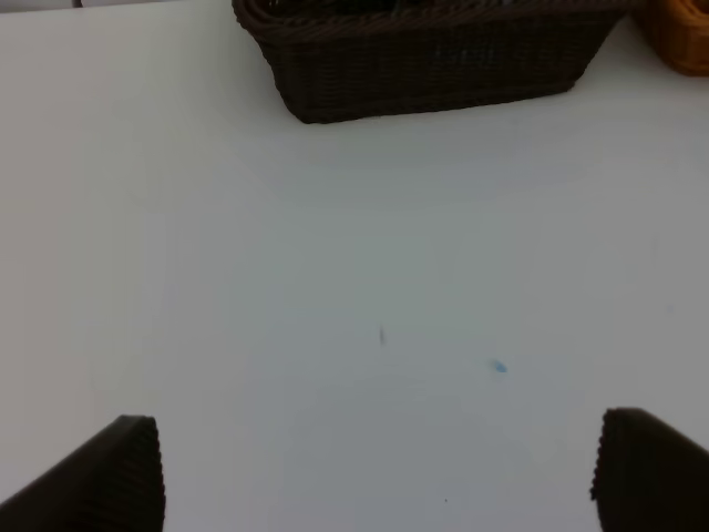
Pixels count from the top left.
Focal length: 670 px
**Estimate the straight-line distance from the gripper tips to the dark basket at (348, 60). Answer in mm.**
412 millimeters.

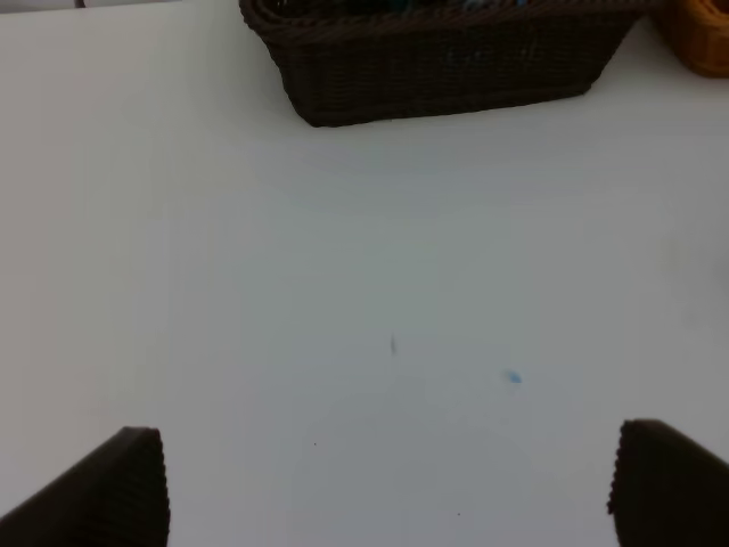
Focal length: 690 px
**Estimate the straight-line distance from the gripper tips to the dark basket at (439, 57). Answer in mm.**
425 millimeters.

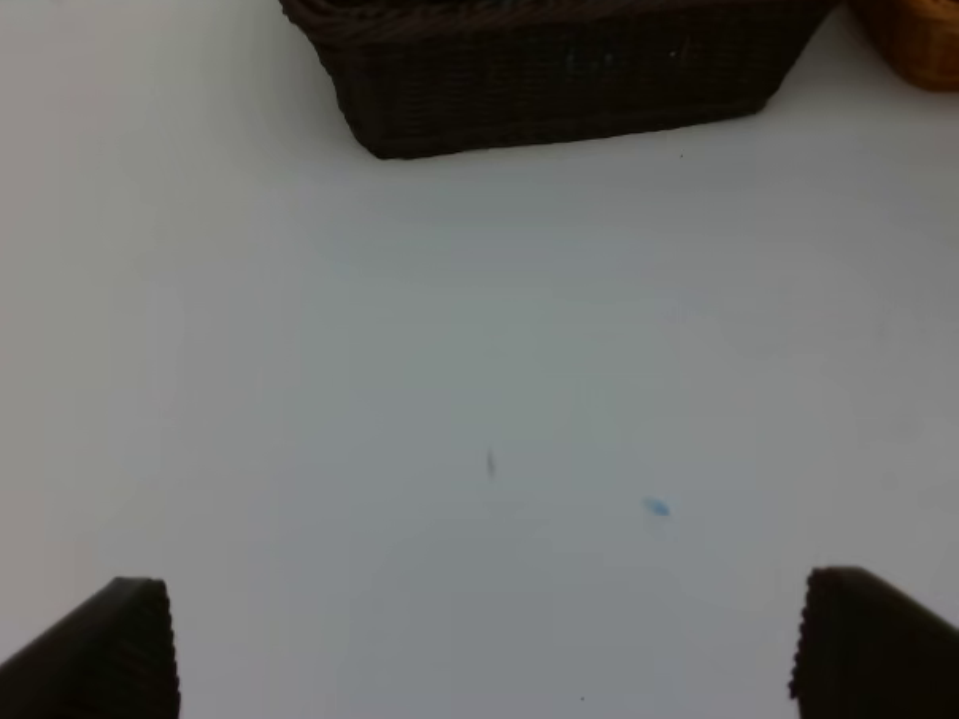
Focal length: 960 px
**Estimate the straight-line distance from the gripper tips to the dark basket at (548, 62). Answer in mm.**
424 millimeters.

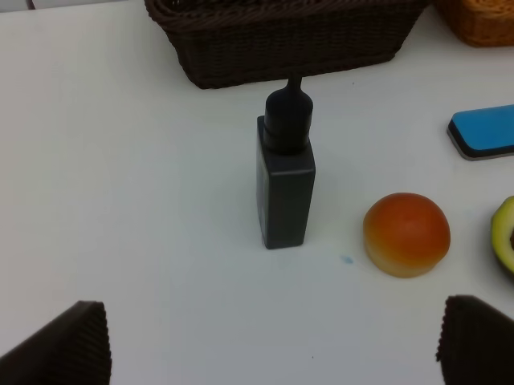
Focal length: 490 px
**Estimate the straight-line distance from the gripper tips to the dark basket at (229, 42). Answer in mm.**
412 millimeters.

